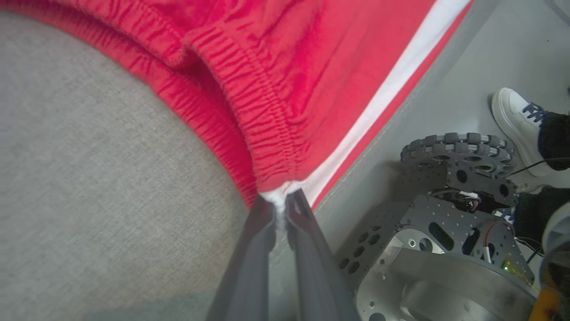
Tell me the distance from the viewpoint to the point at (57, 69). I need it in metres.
I'd say 0.099 m.
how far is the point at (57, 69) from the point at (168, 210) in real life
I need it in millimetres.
Best guess: 86 mm.
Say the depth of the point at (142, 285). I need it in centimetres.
Estimated at 9.8 cm.
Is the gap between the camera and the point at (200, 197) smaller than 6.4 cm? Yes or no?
no
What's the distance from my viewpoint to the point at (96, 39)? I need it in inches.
Roughly 4.0 in.
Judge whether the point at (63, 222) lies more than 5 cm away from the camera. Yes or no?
yes
